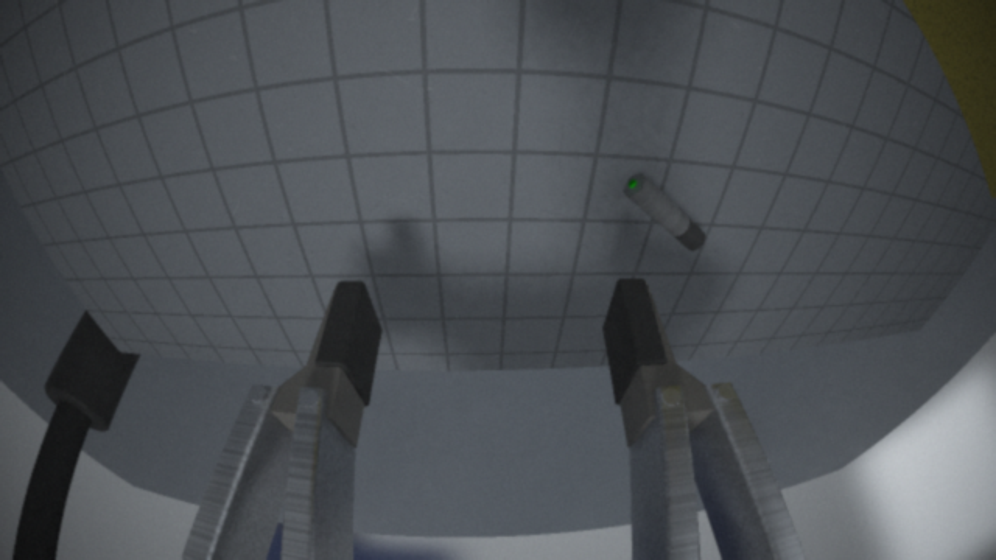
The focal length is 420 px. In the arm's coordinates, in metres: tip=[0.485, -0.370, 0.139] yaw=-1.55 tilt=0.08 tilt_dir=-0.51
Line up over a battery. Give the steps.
Battery: at (663, 212)
Where the gripper would land: (487, 213)
Error right in the image ≈ 0.066 m
Error up in the image ≈ 0.008 m
Image right, in the arm's axes = (cos(yaw), sin(yaw)) = (cos(-1.55), sin(-1.55)) = (0.021, -1.000)
Image up, in the arm's axes = (-sin(yaw), cos(yaw)) = (1.000, 0.021)
Move = error right × image right + error up × image up = 0.066 × (0.021, -1.000) + 0.008 × (1.000, 0.021) = (0.009, -0.066) m
Goal = tip + move = (0.485, -0.370) + (0.009, -0.066) = (0.494, -0.436) m
Length of the move = √(0.009² + (-0.066)²) = 0.067 m
Lined up before moving (within 0.02 m)? 0.067 ≥ 0.02, so no
